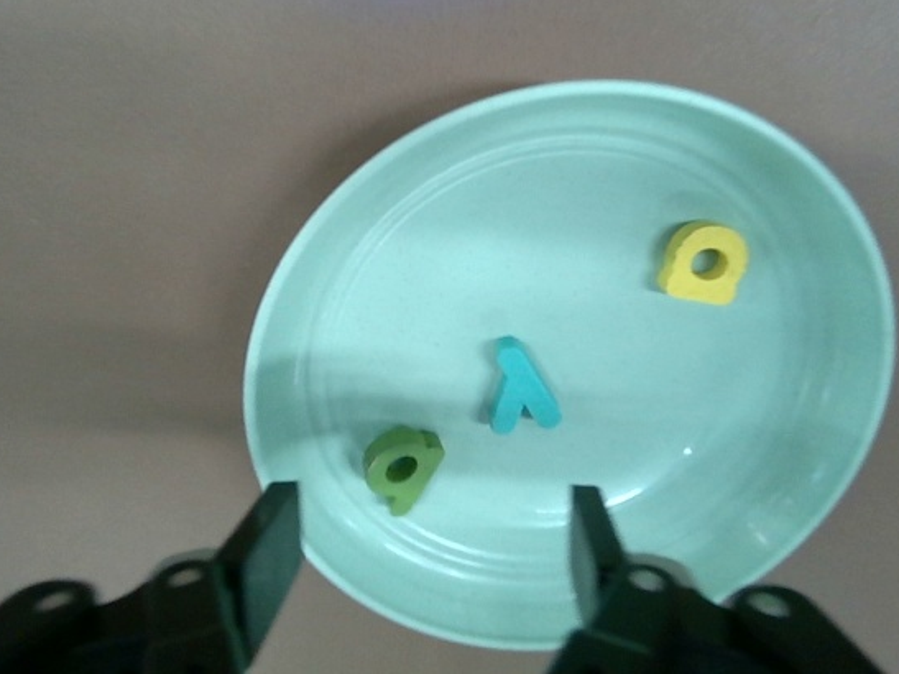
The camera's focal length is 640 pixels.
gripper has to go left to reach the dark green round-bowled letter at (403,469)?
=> yes
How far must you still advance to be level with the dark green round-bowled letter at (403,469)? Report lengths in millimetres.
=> roughly 55 mm
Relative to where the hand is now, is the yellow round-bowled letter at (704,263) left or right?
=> right
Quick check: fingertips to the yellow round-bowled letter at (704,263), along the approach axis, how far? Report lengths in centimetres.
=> roughly 4.4 cm
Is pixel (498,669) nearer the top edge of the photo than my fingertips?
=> no
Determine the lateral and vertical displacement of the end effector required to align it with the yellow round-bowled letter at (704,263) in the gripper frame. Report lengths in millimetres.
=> right: 82 mm, then up: 61 mm
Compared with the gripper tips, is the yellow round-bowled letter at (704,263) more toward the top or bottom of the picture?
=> top
